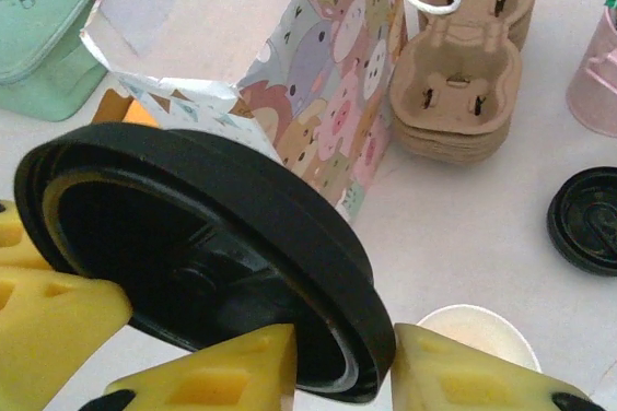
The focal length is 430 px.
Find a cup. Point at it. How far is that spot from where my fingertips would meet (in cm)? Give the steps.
Where the fingertips would meet: at (342, 345), depth ~ 9.4 cm
Cup: at (475, 326), depth ~ 27.4 cm
Ahead = object depth - fingertip depth = 27.4 - 9.4 = 18.0 cm
Right of the fingertips ~ 8.8 cm
Down from the fingertips ~ 5.2 cm
Straight-line distance = sqrt(ahead**2 + right**2 + down**2) = sqrt(18.0**2 + 8.8**2 + 5.2**2) = 20.7 cm
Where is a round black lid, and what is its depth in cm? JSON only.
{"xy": [198, 249], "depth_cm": 11.3}
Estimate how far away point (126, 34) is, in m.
0.251
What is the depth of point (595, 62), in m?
0.361
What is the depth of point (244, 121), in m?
0.212
